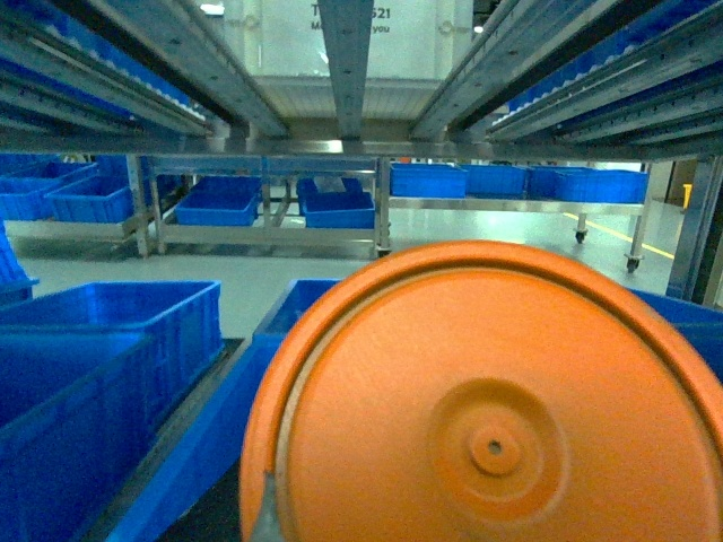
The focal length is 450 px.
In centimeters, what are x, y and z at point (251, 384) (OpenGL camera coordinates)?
(-14.5, -12.7, -55.8)

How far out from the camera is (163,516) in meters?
0.30

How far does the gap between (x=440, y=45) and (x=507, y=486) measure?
72.5 centimetres

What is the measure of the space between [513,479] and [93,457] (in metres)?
0.55

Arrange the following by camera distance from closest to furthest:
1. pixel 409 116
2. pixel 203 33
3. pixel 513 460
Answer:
pixel 513 460
pixel 203 33
pixel 409 116

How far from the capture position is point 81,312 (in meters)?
1.04

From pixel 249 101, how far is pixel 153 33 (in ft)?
0.88

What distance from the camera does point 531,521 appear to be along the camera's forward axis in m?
0.10

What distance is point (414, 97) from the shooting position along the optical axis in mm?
707

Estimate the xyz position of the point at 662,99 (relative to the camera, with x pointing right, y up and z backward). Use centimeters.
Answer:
(38.0, 23.6, -58.6)

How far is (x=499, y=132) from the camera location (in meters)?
0.82

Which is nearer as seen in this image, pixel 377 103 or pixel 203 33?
pixel 203 33

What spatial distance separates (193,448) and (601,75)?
55.6cm

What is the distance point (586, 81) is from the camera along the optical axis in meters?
0.53

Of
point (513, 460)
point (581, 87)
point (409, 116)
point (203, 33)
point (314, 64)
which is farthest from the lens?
point (409, 116)

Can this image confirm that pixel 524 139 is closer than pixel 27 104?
No

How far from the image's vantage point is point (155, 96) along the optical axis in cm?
62.5

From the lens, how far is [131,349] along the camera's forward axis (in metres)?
0.59

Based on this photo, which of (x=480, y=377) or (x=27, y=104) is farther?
(x=27, y=104)

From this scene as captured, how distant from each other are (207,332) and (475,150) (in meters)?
0.67

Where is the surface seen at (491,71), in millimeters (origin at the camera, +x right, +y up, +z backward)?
(122, 209, -449)

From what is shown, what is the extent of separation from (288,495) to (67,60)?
54.1 centimetres

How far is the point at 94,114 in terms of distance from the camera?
2.375 feet
